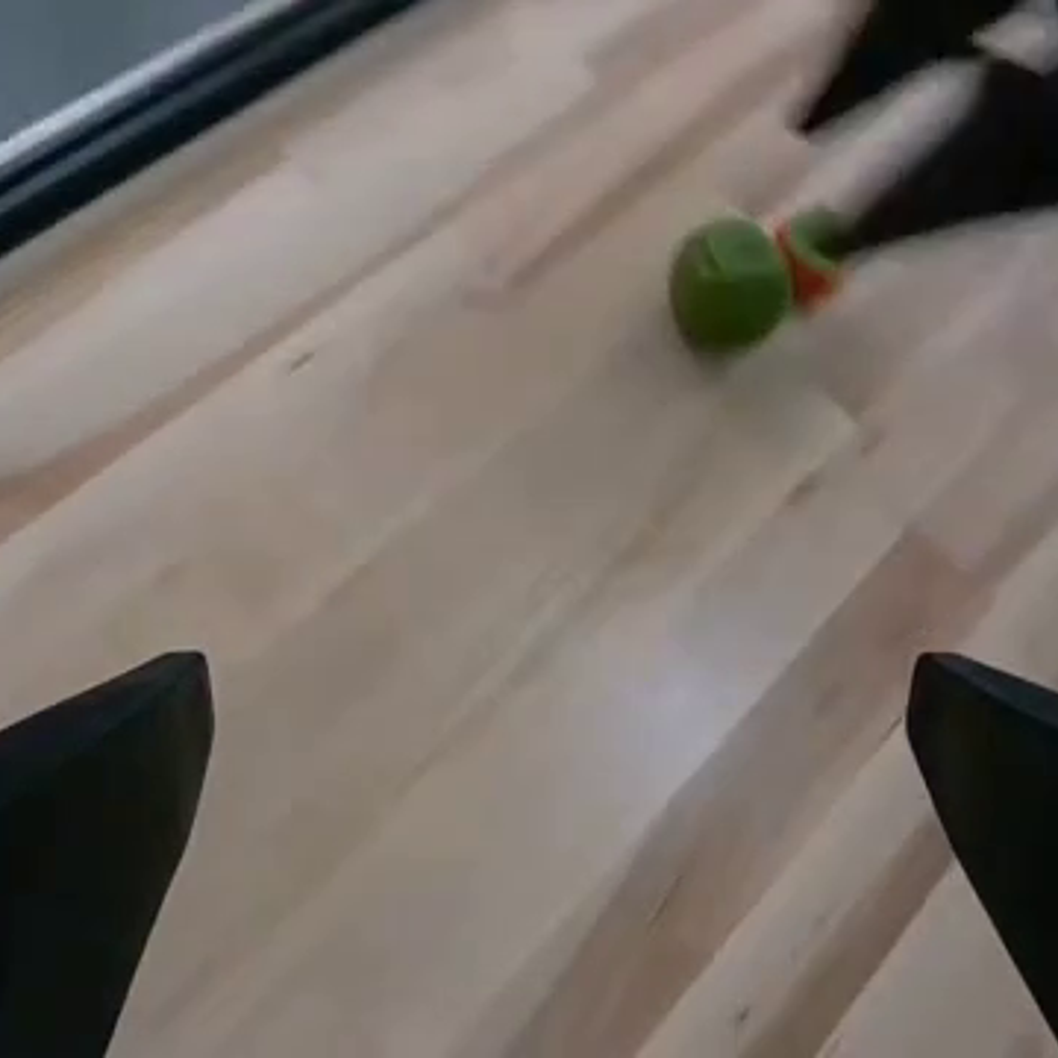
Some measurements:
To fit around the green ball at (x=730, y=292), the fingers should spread 1.7 inches.
